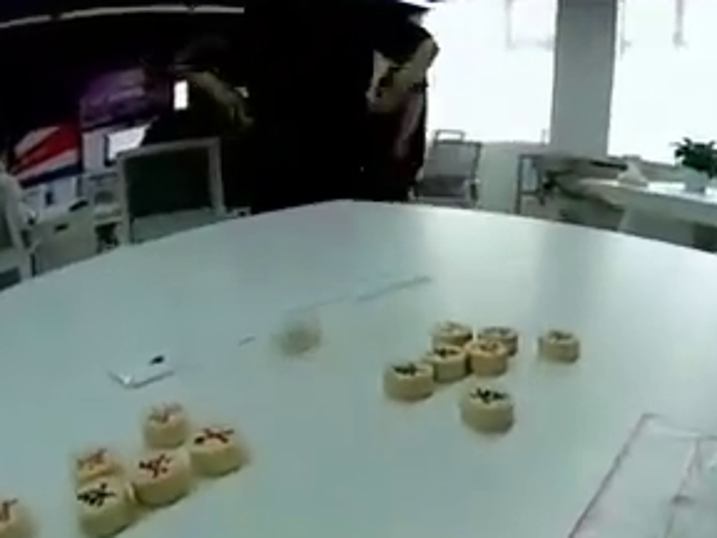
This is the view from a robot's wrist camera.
- depth of point x=451, y=148 relative to point x=678, y=369, how much more
No need to be exact.
- Roughly 4.1 meters.
- is point x=362, y=280 nearer to camera compared to point x=123, y=474
- No.
- Tell me the distance from the camera to point x=446, y=105. No need to be exact.
- Roughly 5.4 meters.
- depth of point x=51, y=175
No need to be exact.
- Roughly 4.5 meters.
